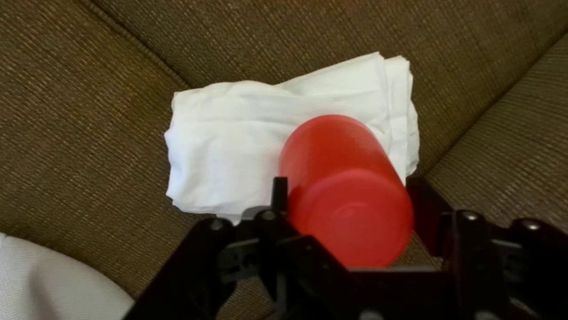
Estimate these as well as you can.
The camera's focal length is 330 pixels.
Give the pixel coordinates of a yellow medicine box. Yellow medicine box not visible
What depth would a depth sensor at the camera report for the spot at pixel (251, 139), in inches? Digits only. 9.3
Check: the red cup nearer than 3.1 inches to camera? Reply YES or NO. NO
